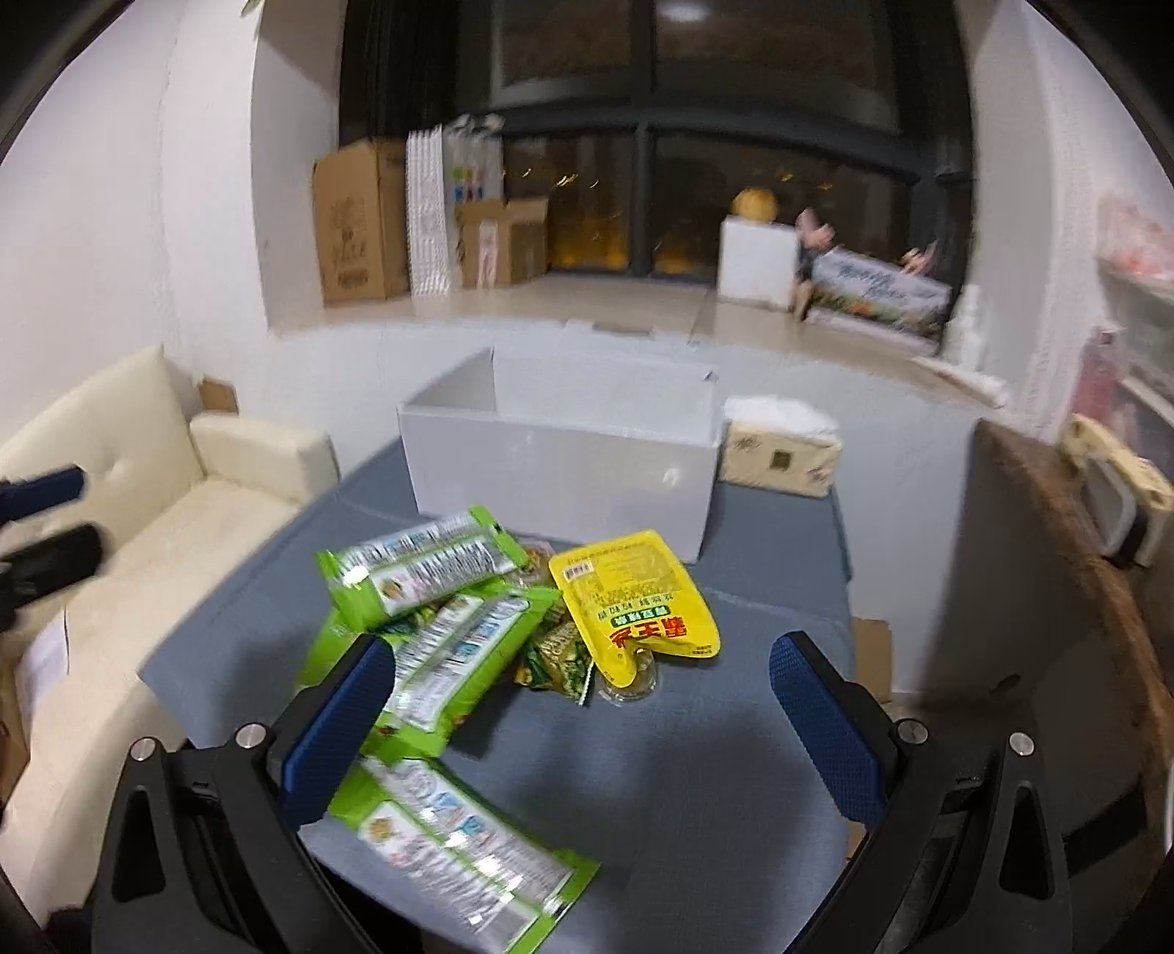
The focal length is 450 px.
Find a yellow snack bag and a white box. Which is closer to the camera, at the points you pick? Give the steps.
Yellow snack bag: at (629, 594), depth ≈ 29.0 cm
White box: at (580, 448), depth ≈ 35.4 cm
Compare the depths: 29.0 < 35.4
Closer to the camera: yellow snack bag
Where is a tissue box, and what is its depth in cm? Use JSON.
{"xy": [756, 459], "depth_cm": 47.5}
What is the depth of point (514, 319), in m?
0.639
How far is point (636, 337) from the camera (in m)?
0.596
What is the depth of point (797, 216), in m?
0.827
